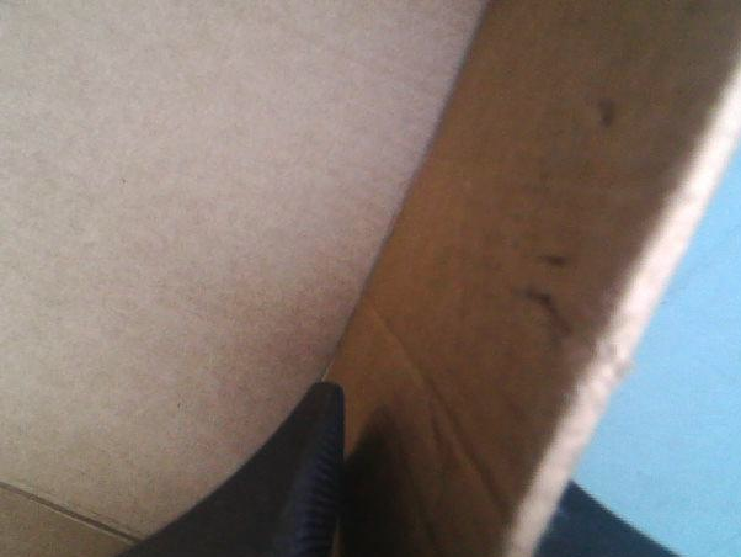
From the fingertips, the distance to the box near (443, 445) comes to 3.8 cm.
